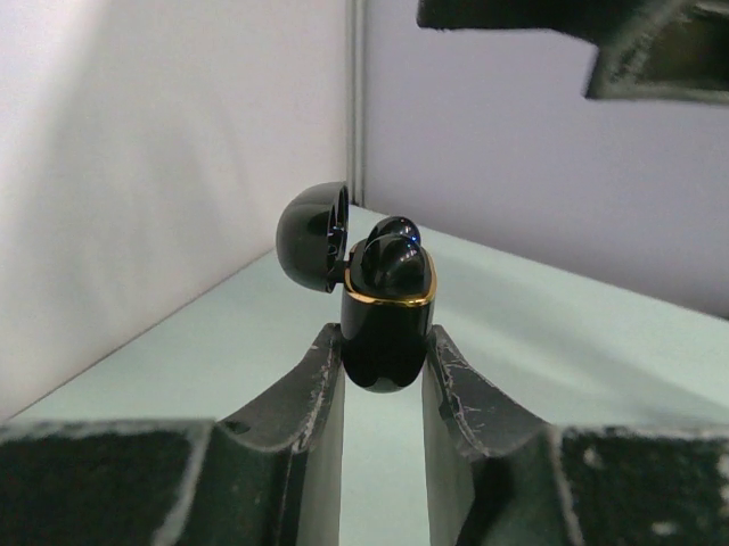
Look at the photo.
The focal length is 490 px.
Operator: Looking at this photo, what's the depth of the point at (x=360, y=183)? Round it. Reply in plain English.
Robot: 102 cm, roughly.
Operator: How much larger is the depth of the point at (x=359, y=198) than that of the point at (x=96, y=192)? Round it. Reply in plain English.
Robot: Close to 47 cm.
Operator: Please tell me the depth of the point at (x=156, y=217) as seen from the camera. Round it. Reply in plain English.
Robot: It's about 64 cm away.
